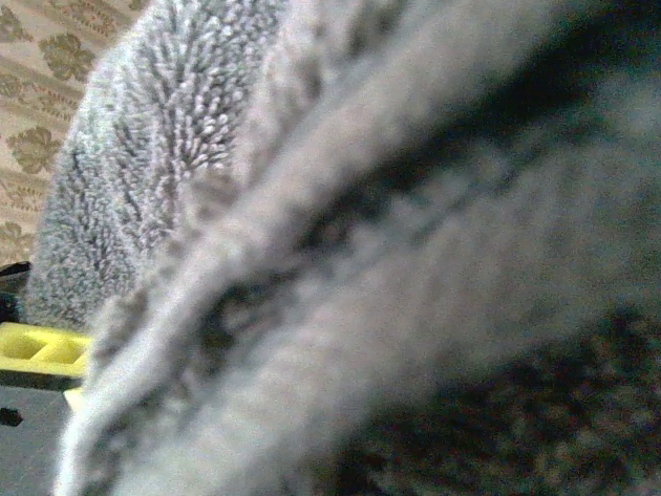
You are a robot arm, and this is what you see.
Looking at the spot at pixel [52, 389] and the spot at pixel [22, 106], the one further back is the spot at pixel [22, 106].
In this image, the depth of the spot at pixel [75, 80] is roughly 59.5 centimeters.
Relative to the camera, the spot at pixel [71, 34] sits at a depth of 58.3 centimeters.
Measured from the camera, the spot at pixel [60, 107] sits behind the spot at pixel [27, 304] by 45.7 centimeters.
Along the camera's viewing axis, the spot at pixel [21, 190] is 57.1 centimeters out.
